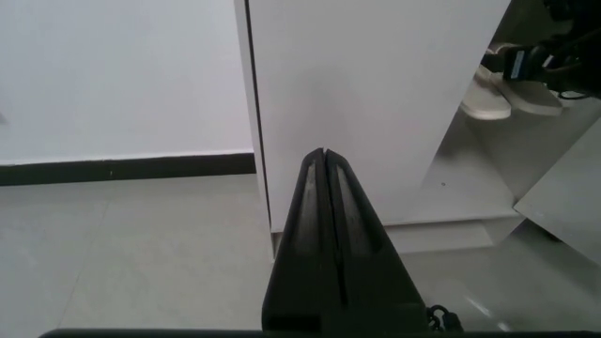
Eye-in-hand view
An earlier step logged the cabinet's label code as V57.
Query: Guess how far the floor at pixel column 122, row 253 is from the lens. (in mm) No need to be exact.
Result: 572 mm.
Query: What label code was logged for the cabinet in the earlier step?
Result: The label code logged for the cabinet was V57.
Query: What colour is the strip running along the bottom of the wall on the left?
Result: The strip is very dark, close to black.
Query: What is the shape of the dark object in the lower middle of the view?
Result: Tapered, narrowing towards the top
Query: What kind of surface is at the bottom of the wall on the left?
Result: It is a pale grey floor that looks tiled.
